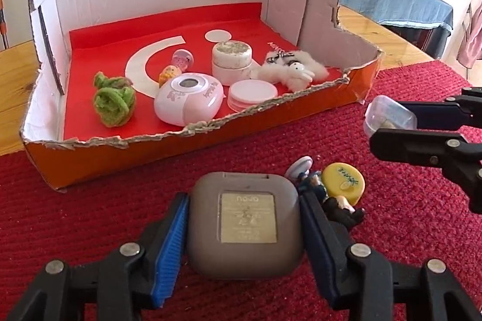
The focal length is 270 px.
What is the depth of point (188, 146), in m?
0.165
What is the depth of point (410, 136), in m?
0.120
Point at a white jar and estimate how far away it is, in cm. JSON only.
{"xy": [231, 56], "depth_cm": 21.6}
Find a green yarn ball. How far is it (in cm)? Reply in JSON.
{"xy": [113, 99], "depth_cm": 16.3}
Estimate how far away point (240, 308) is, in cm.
10.8
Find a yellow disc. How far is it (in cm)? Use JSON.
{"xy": [343, 182], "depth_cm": 15.4}
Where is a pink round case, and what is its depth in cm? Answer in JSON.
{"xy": [188, 99], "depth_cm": 17.1}
